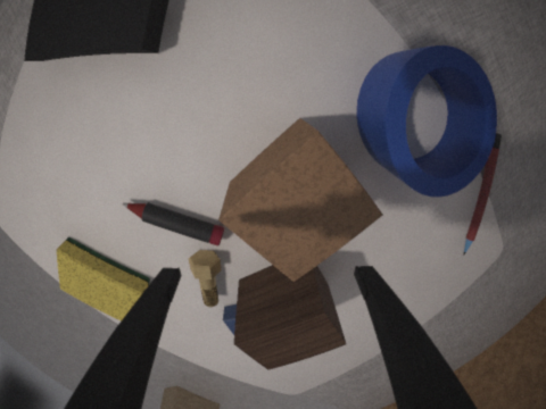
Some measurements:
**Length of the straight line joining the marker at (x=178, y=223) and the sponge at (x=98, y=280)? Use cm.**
Approx. 11.6 centimetres

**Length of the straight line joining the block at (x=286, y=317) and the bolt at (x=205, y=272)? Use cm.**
Approx. 7.6 centimetres

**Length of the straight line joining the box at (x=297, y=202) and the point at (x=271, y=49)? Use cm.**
Approx. 10.7 centimetres

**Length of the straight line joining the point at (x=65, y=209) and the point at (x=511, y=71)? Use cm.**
Approx. 47.9 centimetres

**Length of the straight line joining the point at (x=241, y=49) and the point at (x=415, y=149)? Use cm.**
Approx. 15.8 centimetres

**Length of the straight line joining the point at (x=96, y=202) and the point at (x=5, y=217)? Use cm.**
Approx. 18.3 centimetres

